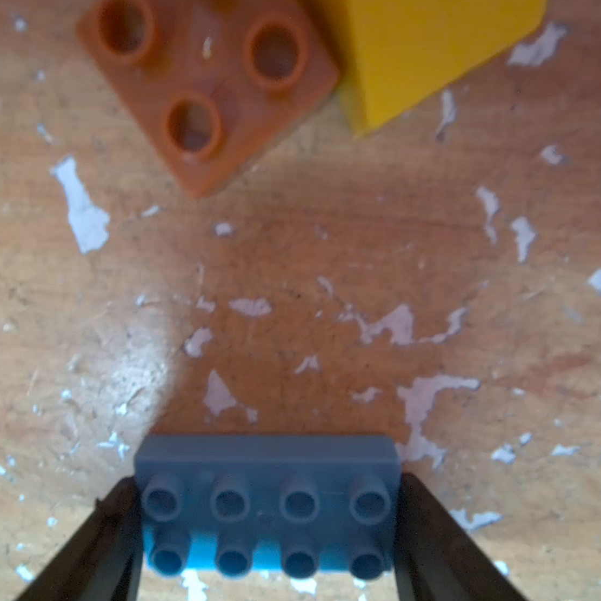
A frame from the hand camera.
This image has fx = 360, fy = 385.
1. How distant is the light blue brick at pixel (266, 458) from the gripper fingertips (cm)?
About 1.8 cm.
